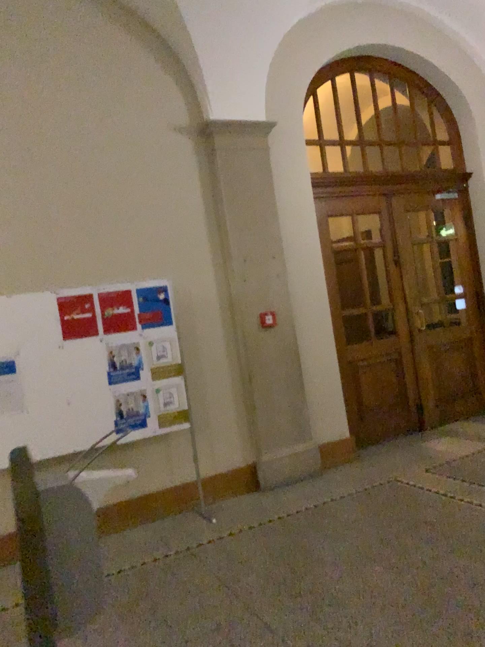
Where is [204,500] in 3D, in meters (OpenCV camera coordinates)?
(-0.31, 1.56, 4.59)

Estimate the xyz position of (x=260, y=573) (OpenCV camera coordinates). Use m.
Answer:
(0.11, 1.51, 3.17)

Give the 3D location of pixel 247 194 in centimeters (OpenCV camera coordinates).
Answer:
(6, -111, 494)

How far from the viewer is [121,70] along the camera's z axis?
462 centimetres

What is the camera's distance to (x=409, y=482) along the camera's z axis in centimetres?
432

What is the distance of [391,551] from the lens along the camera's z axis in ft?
10.5

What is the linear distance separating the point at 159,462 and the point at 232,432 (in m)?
0.73

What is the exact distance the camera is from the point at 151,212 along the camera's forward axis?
4.65 m

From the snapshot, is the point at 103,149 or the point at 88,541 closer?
the point at 88,541

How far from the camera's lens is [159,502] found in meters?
4.43

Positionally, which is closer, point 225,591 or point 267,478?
point 225,591

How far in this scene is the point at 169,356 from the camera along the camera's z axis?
430 cm

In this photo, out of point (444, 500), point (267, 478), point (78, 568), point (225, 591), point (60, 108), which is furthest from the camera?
point (267, 478)

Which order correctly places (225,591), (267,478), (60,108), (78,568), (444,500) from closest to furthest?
(78,568) < (225,591) < (444,500) < (60,108) < (267,478)

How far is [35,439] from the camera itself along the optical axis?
392cm

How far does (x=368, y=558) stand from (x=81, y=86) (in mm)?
4112

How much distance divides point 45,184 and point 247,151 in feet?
5.97

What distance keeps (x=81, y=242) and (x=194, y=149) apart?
136 centimetres

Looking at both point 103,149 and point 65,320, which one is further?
point 103,149

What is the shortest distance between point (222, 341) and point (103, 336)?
1131 millimetres

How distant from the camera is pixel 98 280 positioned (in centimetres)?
442

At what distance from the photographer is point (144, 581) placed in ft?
10.8

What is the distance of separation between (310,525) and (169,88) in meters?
3.83
